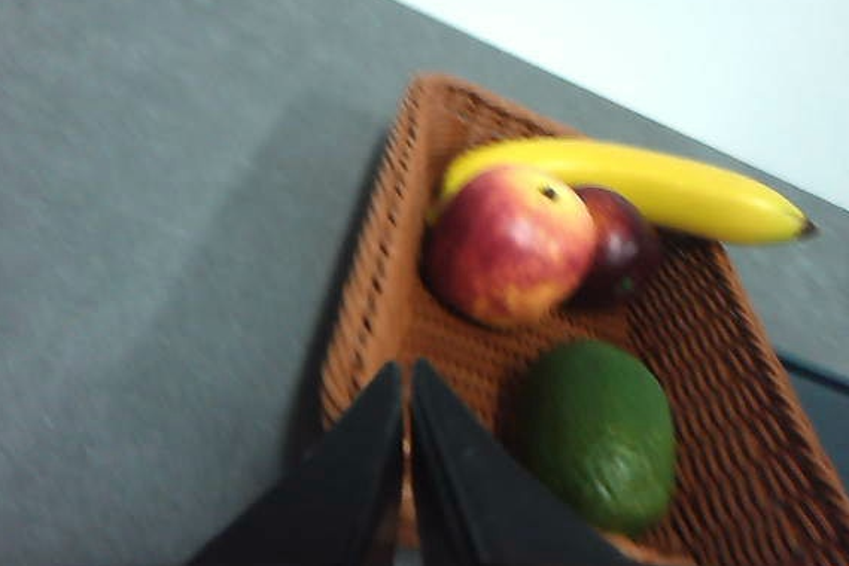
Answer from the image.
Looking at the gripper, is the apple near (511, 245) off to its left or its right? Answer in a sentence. The lateral correction needed for the apple near (511, 245) is to the right.
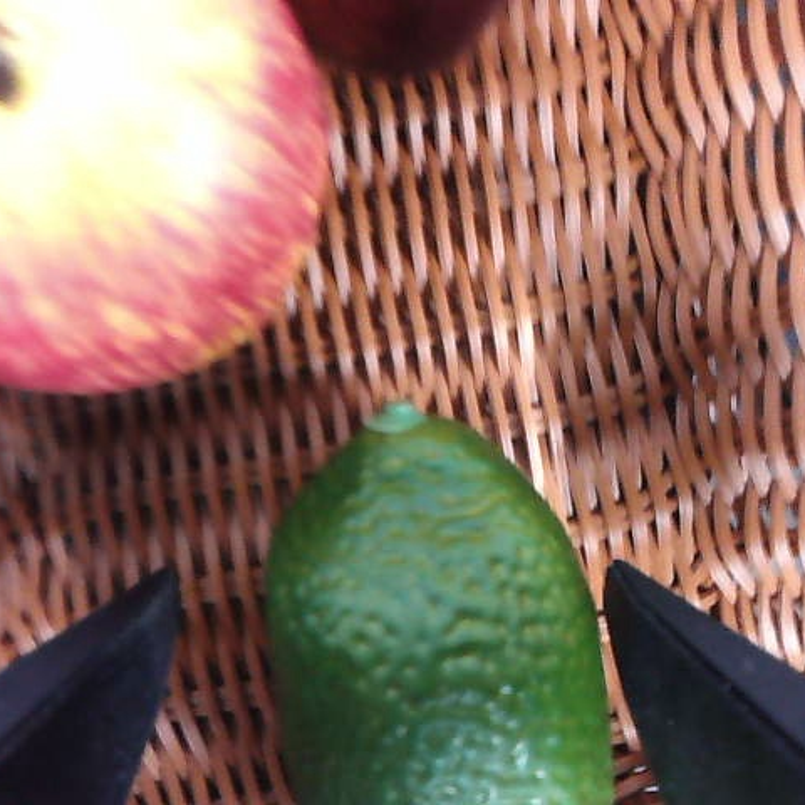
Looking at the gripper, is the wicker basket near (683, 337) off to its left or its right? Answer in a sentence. The lateral correction needed for the wicker basket near (683, 337) is to the right.
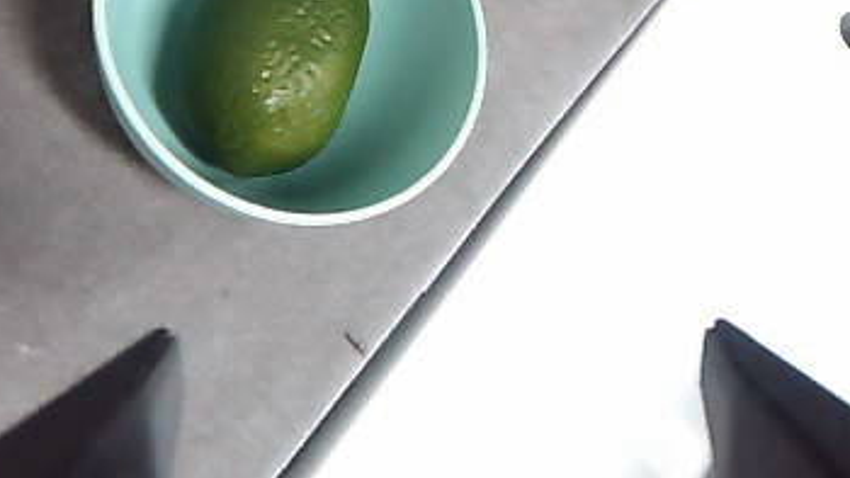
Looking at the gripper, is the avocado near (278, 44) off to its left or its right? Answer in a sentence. The lateral correction needed for the avocado near (278, 44) is to the left.
